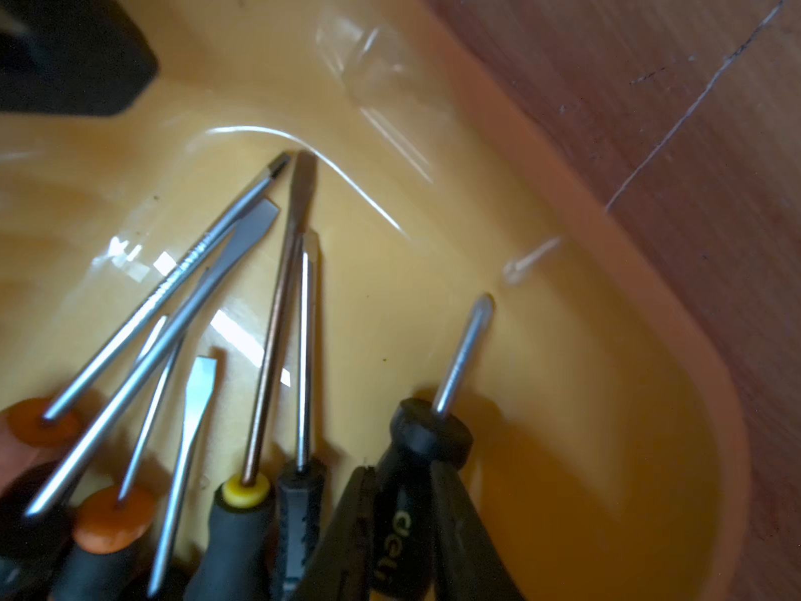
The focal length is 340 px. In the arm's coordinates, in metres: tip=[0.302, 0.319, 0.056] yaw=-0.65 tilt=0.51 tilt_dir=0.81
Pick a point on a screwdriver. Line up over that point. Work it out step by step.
Screwdriver: at (301, 479)
Spot straight below the gripper: (404, 476)
Offset right in the picture ~ -0.035 m
Offset up in the picture ~ -0.008 m
Picture right, in the arm's axes = (cos(yaw), sin(yaw)) = (cos(-0.65), sin(-0.65)) = (0.796, -0.605)
Picture up, in the arm's axes = (-sin(yaw), cos(yaw)) = (0.605, 0.796)
Move = offset right * picture right + offset up * picture up = -0.035 * (0.796, -0.605) + (-0.008) * (0.605, 0.796) = (-0.033, 0.015) m
New position = tip + move = (0.302, 0.319) + (-0.033, 0.015) = (0.269, 0.334) m
Length of the move = sqrt((-0.033)**2 + 0.015**2) = 0.036 m
Lined up before moving (within 0.02 m)? 0.036 >= 0.02, so no
